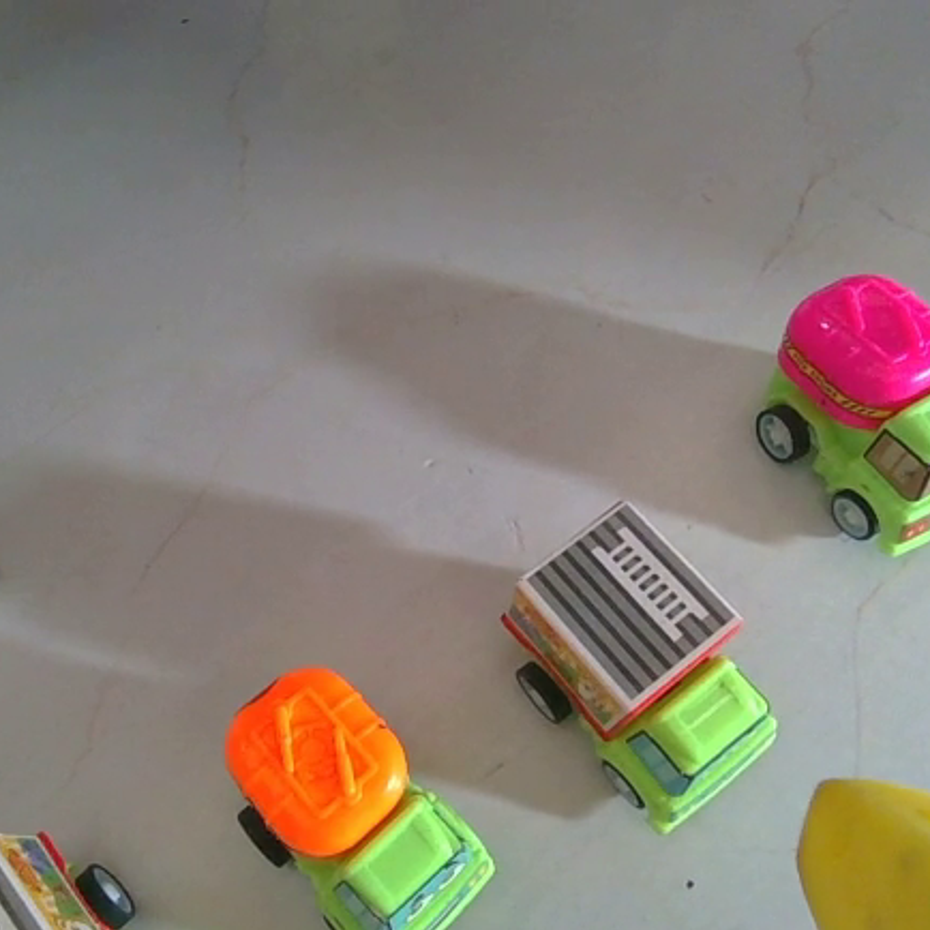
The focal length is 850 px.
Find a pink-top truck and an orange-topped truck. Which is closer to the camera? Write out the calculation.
Pink-top truck: at (903, 438), depth ≈ 15.8 cm
Orange-topped truck: at (393, 862), depth ≈ 13.5 cm
Compare the depths: 13.5 < 15.8
Answer: orange-topped truck
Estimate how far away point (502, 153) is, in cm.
23.6
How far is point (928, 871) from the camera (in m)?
0.07
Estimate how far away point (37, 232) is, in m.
0.24
